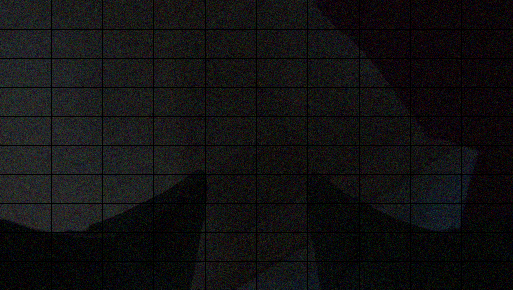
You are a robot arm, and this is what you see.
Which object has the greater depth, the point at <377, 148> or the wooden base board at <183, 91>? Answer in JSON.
{"answer": "point at <377, 148>"}
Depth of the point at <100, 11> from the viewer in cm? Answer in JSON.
{"answer_cm": 14.1}
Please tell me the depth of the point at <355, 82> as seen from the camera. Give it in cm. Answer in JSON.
{"answer_cm": 17.9}
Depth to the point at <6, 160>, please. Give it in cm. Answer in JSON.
{"answer_cm": 14.2}
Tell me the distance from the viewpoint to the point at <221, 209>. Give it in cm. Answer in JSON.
{"answer_cm": 17.1}
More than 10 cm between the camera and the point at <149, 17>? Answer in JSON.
{"answer": true}
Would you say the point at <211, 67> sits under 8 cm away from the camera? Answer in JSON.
{"answer": false}
